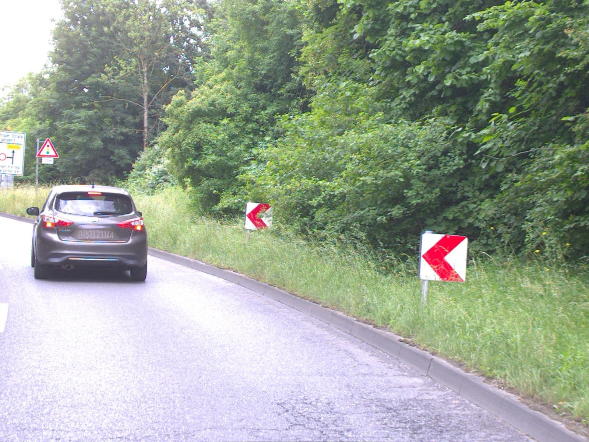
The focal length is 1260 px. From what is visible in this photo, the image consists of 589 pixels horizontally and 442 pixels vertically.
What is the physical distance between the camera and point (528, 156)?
58.6 feet

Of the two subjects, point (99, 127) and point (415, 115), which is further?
point (99, 127)

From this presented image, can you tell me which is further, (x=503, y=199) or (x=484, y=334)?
(x=503, y=199)

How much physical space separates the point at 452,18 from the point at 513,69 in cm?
197

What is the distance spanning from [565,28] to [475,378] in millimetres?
5394

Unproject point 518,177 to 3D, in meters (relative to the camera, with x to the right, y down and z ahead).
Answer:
(3.14, -0.61, 17.74)

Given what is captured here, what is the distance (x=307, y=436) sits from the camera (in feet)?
26.6

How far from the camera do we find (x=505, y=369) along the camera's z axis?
9365mm

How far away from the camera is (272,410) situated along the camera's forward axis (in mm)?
8996

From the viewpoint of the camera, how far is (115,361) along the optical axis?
11262 mm

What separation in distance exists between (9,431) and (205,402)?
1.66 m

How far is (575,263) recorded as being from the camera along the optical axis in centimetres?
1563

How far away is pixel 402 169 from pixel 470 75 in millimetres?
1592

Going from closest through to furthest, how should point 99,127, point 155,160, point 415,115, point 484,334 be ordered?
point 484,334 → point 415,115 → point 155,160 → point 99,127

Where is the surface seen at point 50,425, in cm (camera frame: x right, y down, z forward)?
(-159, 132, 822)

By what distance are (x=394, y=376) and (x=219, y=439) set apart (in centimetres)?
314

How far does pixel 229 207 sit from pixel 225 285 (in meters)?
10.3

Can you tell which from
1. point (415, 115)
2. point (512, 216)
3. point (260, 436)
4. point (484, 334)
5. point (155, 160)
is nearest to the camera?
point (260, 436)

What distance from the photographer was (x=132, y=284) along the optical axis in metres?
19.7

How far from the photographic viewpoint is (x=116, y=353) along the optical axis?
11831mm

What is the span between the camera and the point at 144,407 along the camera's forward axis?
29.1 feet

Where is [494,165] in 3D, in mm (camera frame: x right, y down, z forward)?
(2875, -796, 18090)

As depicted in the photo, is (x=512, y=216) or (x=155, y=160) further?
(x=155, y=160)
